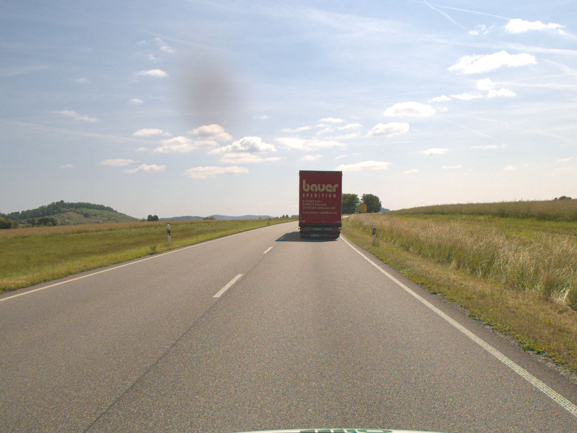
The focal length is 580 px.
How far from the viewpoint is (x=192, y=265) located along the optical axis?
56.8 feet

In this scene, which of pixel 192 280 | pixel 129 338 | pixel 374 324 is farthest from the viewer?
pixel 192 280

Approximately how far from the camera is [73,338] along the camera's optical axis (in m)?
7.26

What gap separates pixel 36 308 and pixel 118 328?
8.63 feet

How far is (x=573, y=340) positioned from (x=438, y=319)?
208 cm

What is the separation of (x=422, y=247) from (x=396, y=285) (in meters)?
10.6

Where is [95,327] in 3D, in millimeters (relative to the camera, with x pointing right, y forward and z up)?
(-2645, 8123, -1446)

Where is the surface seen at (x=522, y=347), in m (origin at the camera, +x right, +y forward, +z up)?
(2.80, 6.88, -1.50)

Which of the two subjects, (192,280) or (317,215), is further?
(317,215)

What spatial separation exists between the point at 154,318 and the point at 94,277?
6.49m

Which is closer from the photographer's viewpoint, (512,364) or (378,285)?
(512,364)

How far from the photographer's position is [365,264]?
1780cm

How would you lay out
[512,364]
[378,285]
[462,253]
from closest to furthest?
[512,364], [378,285], [462,253]

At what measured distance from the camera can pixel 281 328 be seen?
25.7ft

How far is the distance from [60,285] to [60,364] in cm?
744

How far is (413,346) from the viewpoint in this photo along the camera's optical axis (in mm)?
6679

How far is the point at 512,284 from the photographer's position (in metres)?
12.5

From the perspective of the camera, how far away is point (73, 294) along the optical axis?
11.4 metres

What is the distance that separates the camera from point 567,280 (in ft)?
35.1

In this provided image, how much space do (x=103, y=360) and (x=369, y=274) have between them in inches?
379

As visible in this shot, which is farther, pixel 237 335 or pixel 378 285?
pixel 378 285

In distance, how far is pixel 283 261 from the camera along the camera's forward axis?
18857mm

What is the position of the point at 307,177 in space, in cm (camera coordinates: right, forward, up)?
(108, 3384, 215)
